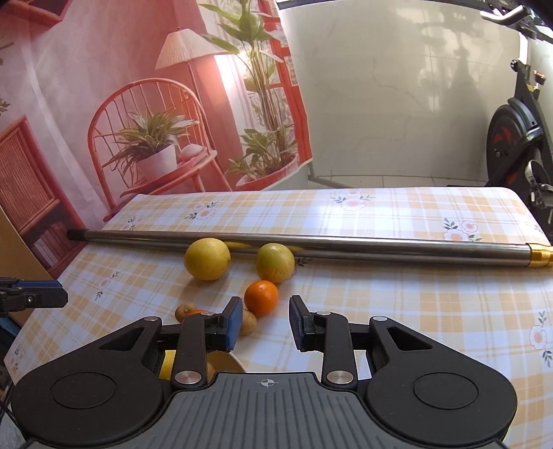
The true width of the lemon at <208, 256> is 0.060 m.
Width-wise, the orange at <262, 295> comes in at 0.037 m.
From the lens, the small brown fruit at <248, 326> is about 0.250 m away.
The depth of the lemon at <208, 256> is 0.307 m.
